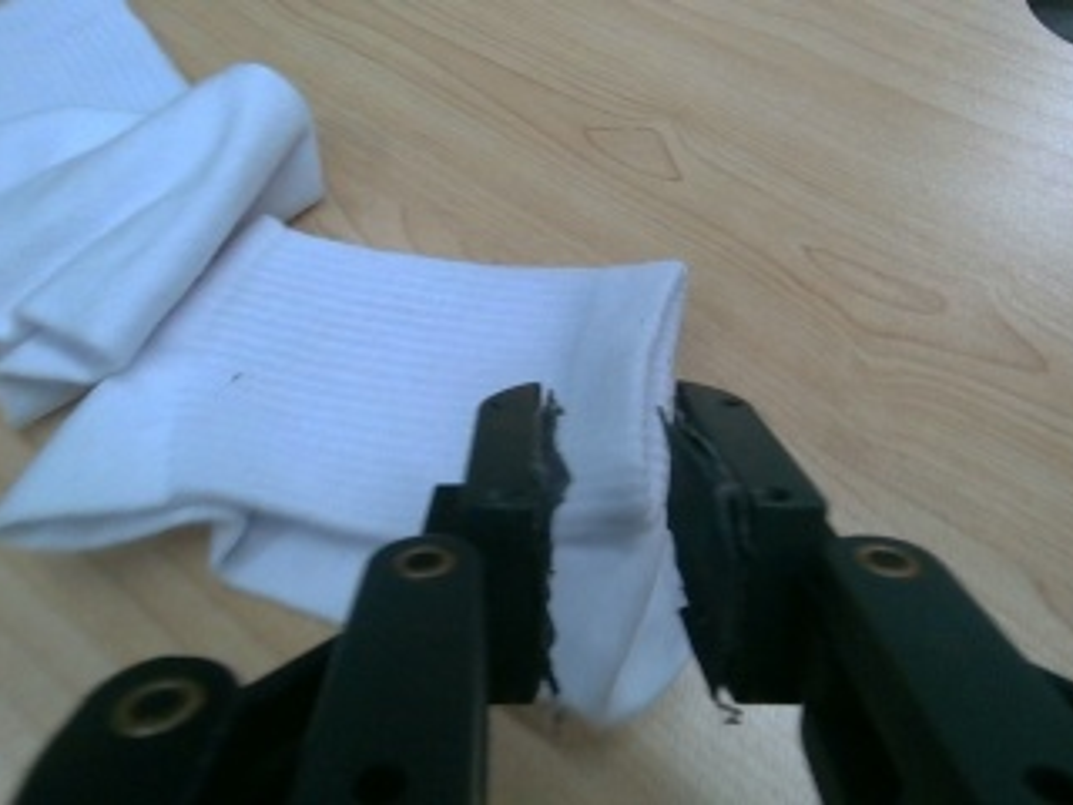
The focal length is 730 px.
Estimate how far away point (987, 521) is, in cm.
15.4
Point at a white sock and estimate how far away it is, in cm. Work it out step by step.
Pixel: (276, 427)
Endpoints: (330, 618), (439, 262)
Apparent span = √((439 − 330)² + (618 − 262)²) = 372 px
Actual span ≈ 8.4 cm
Distance from the camera = focal length × actual span / apparent span = 730 × 8.4 / 372 = 16.5 cm
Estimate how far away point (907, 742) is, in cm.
5.5
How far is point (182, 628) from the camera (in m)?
0.152
